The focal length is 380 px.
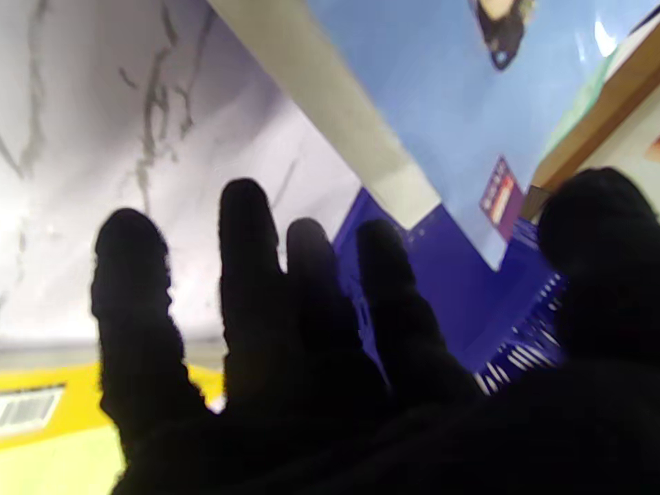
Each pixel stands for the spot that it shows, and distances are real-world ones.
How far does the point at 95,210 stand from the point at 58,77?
0.05 metres

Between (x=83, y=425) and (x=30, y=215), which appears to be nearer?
(x=30, y=215)

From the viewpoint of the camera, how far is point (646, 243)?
6.4 centimetres

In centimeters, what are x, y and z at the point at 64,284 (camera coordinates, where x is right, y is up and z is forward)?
(-10.7, -1.5, 14.8)

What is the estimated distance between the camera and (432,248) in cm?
24.8

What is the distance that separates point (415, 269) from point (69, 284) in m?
0.20

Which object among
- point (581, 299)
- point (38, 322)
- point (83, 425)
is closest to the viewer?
point (581, 299)

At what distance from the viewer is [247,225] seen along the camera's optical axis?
9.7cm

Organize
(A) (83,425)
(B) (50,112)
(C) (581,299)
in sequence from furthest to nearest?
(A) (83,425), (B) (50,112), (C) (581,299)

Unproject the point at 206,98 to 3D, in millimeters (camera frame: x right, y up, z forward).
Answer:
(-49, 59, 148)

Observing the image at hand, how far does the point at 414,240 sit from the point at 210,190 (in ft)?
0.46

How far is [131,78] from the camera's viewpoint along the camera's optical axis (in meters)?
0.12

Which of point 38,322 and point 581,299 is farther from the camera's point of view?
point 38,322

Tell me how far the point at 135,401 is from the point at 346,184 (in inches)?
7.42

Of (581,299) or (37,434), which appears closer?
(581,299)

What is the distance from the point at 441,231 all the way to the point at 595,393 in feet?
0.66

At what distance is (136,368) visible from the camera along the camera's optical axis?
0.08 m

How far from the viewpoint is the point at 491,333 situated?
224 mm

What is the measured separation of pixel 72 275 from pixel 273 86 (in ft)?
0.38

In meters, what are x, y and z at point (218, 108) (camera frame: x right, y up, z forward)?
(-0.046, 0.058, 0.154)

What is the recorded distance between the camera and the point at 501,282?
8.71 inches

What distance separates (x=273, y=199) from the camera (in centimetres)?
20.3

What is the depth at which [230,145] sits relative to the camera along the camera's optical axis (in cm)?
16.7
